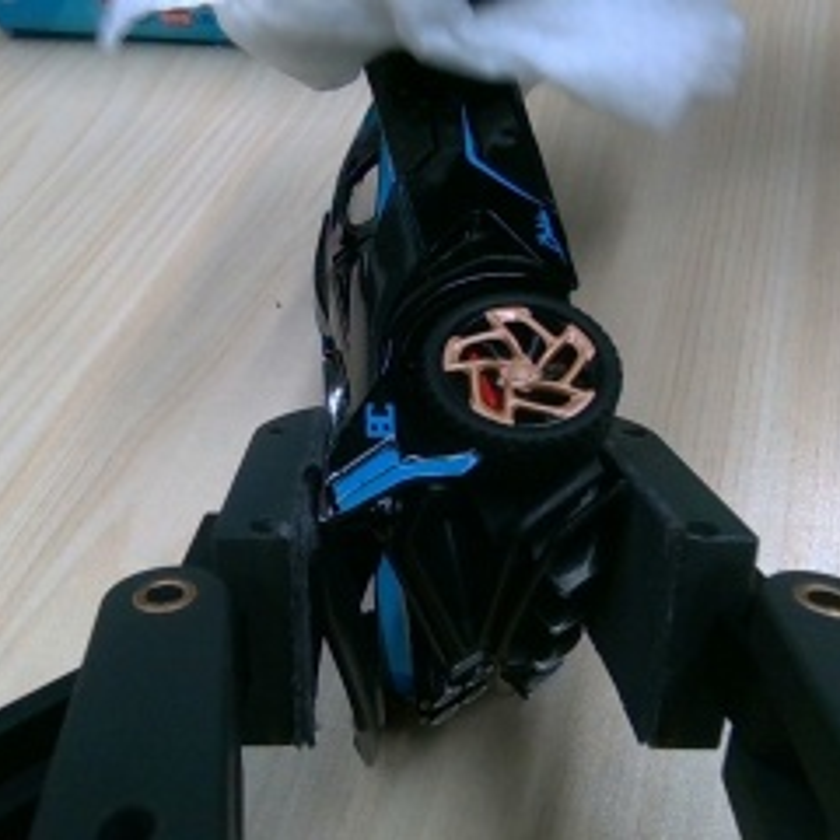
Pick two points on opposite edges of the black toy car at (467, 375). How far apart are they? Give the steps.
True size ≈ 7.7 cm
Opposite edges: (467, 82), (467, 698)
Size in the image = 698 − 82 = 616 px
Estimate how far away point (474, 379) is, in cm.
7.8
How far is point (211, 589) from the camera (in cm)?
6.9
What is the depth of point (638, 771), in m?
0.12
